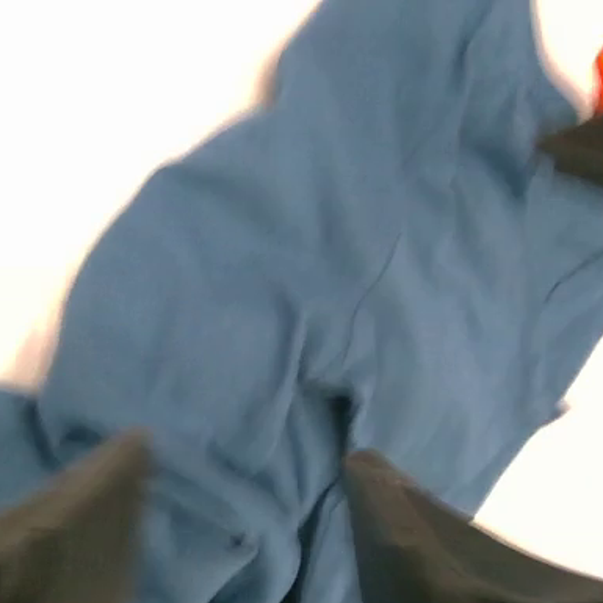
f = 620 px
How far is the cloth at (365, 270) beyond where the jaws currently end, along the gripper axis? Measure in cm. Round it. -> 15 cm from the fingertips.
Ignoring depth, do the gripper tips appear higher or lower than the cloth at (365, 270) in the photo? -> In the photo, the gripper tips appear lower than the cloth at (365, 270).
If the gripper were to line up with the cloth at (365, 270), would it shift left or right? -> Looks like right.
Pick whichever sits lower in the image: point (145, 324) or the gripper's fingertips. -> In the image, the gripper's fingertips appear lower than point (145, 324).
